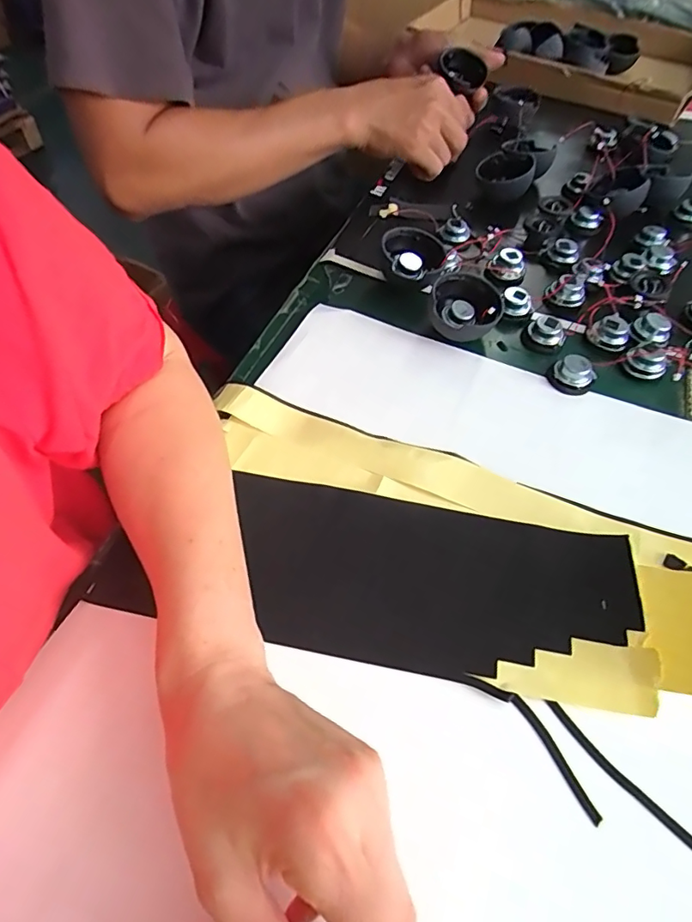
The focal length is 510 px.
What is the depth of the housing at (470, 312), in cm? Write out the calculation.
Endpoints: (427, 308), (503, 308)
Real size ≈ 6.5 cm
Size in pixels = 503 - 427 = 76 px
Depth = focal length * real size / size in pixels = 510 * 6.5 / 76 = 43.6 cm
